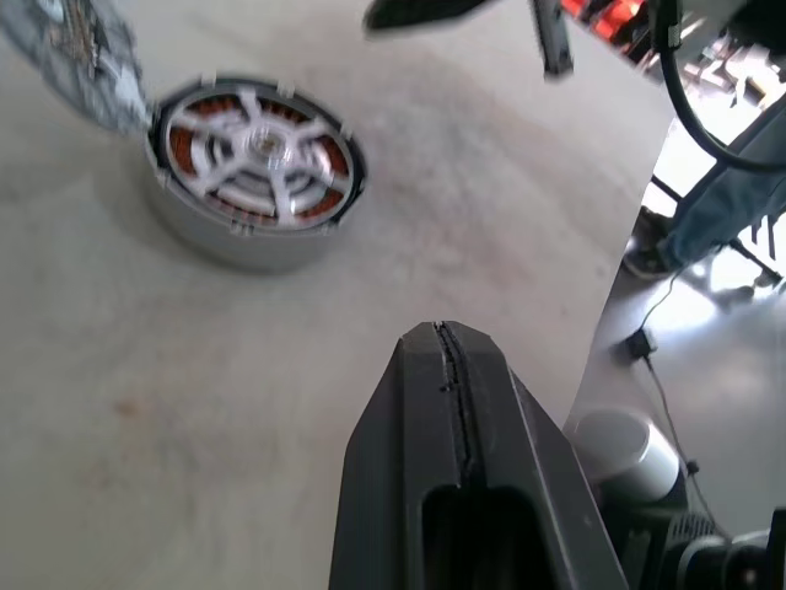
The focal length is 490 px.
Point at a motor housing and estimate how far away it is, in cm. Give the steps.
Position in the image: (254, 165)
Endpoints: (151, 127), (345, 216)
Span in the image = √((345 − 151)² + (216 − 127)²) = 213 px
True span ≈ 8.5 cm
Depth = focal length × true span ÷ span in the image = 490 × 8.5 ÷ 213 = 19.6 cm
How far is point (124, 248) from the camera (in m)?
0.184
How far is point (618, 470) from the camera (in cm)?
38.5
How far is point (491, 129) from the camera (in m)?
0.349
